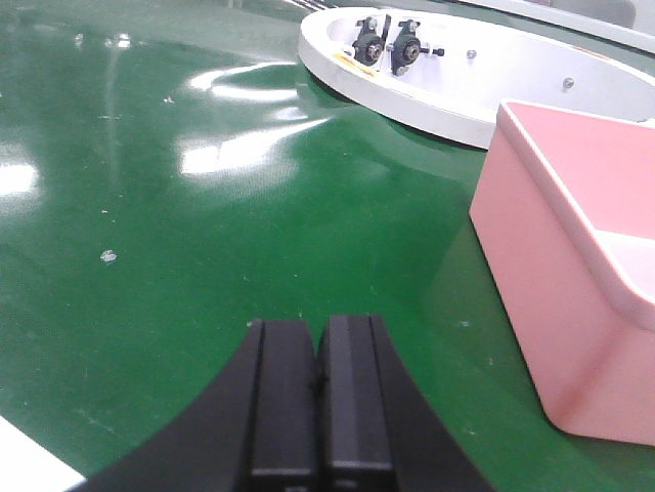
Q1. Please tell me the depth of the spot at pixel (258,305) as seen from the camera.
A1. approximately 30.9 cm

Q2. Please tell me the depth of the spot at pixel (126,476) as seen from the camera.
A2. approximately 6.5 cm

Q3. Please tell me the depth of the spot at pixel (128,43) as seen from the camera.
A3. approximately 66.1 cm

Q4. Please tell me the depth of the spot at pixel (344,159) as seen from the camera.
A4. approximately 49.0 cm

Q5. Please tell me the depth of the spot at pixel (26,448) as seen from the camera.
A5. approximately 21.6 cm

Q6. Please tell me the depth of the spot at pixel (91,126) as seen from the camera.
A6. approximately 45.6 cm

